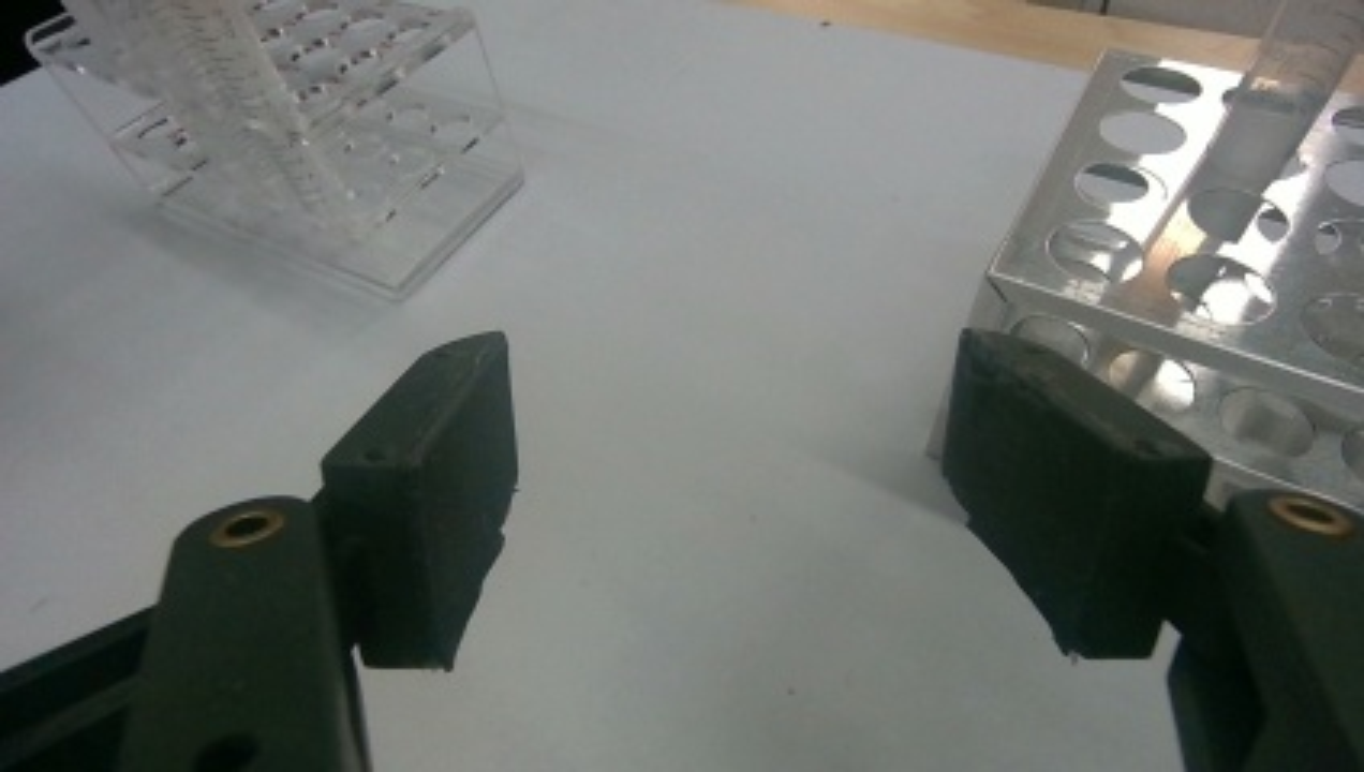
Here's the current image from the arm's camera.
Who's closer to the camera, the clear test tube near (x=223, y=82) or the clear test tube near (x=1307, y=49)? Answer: Depth-wise, of the clear test tube near (x=223, y=82) and the clear test tube near (x=1307, y=49), the nearer is the clear test tube near (x=1307, y=49).
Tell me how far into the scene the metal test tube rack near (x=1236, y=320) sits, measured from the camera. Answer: In this image, the depth of the metal test tube rack near (x=1236, y=320) is roughly 0.133 meters.
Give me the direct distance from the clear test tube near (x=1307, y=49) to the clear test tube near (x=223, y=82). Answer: The real-world distance between the clear test tube near (x=1307, y=49) and the clear test tube near (x=223, y=82) is approximately 0.290 meters.
